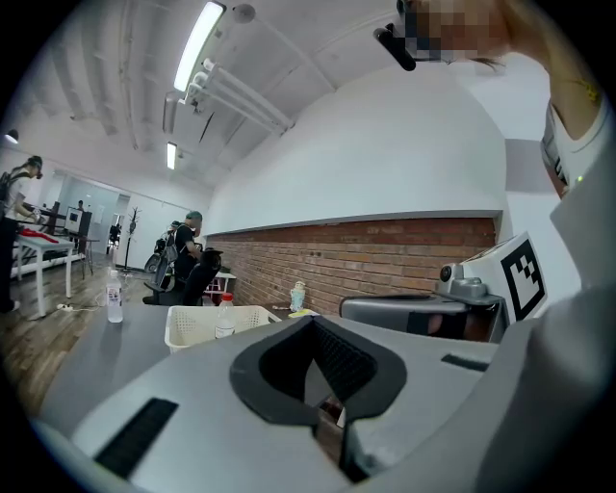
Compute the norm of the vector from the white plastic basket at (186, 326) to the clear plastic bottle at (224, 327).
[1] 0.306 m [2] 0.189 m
2
